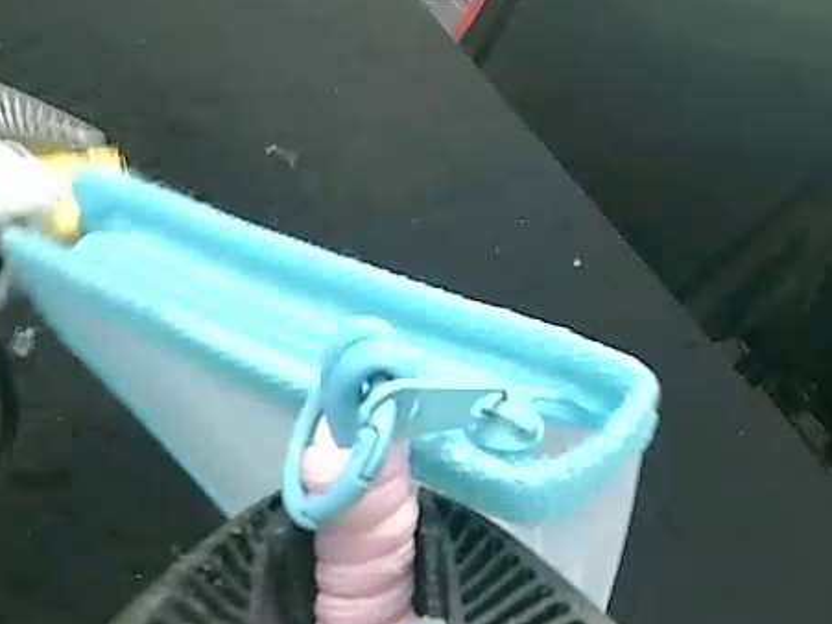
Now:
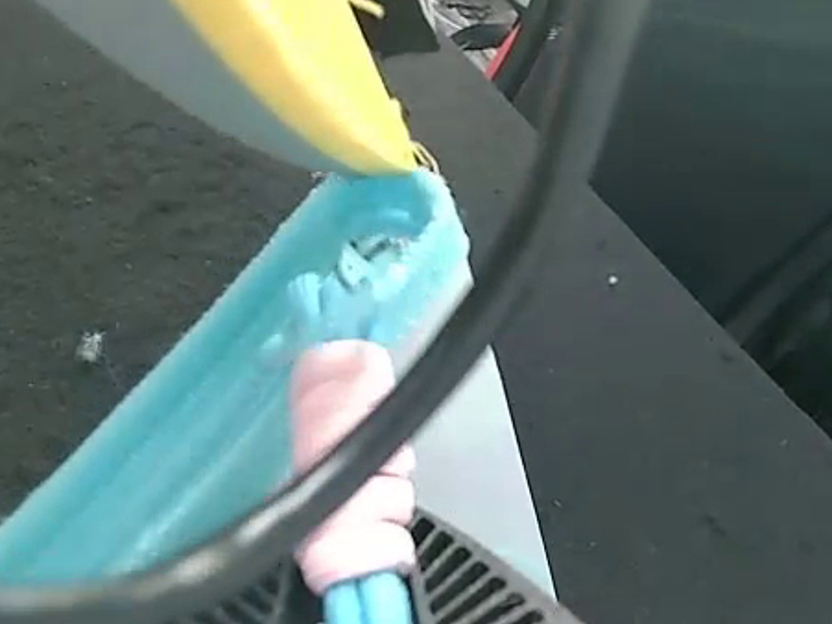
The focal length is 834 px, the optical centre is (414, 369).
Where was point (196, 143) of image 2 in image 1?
[143, 111]
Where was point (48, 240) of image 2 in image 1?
out of view
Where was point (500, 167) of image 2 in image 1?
[467, 139]
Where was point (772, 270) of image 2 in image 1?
[743, 241]
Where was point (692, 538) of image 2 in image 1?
[647, 536]
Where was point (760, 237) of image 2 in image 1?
[733, 208]
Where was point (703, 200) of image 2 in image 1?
[677, 168]
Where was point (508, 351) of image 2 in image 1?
hidden
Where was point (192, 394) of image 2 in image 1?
moved
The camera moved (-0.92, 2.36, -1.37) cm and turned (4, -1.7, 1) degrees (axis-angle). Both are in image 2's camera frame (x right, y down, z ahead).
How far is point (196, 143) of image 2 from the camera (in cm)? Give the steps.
Match in image 1: (143, 111)
Lens distortion: small
With the camera's turn undone = (143, 111) rotated by (-4, 1.7, -1) degrees = (171, 180)
Parallax in y = 180 - 143 = 37 px
Pixels from centre = 180 - 369 = -189 px
Depth = (focal length × move down - pixels from centre × move ahead) / parallax = (834 × 2.36 - (-189) × (-1.37)) / 37 = (1968.24 - 258.93) / 37 = 1709.31 / 37 = 46.2 cm
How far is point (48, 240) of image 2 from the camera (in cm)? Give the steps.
Match in image 1: out of view, so can't triangulate
Depth by eye ≈ 37.9 cm
